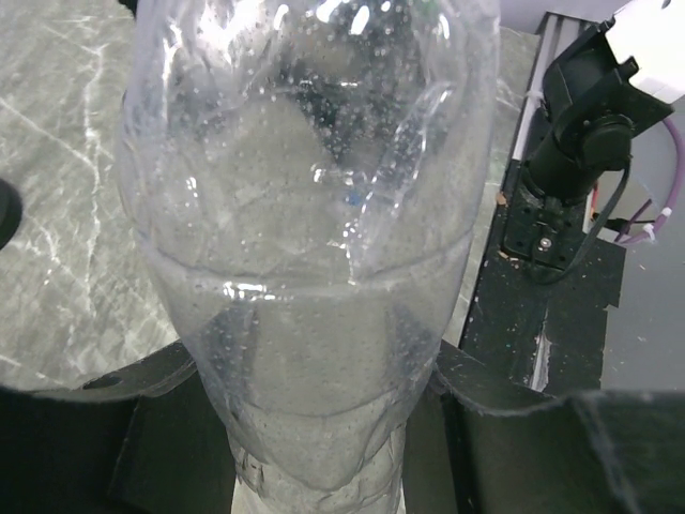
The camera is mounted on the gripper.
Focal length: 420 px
Say the depth of pixel x=482, y=313. In millimetres, please. Leave out the unit.
370
Say the depth of pixel x=431, y=441. In millimetres, please. Leave out the unit.
75
Say the depth of pixel x=55, y=65. In millimetres, please. Leave out the unit.
500
Say the depth of pixel x=70, y=254. In millimetres, please. Leave out the unit.
387
Say the depth of pixel x=18, y=214. In millimetres, please. Leave out the unit.
402
Say the depth of pixel x=214, y=465. In millimetres, please. Leave out the unit.
101
Depth reading at pixel x=657, y=69 in millimetres? Leave out the unit.
274
Measure the straight-line distance from pixel x=55, y=65 to pixel x=431, y=441. In millimetres, please. Leave out the unit.
619
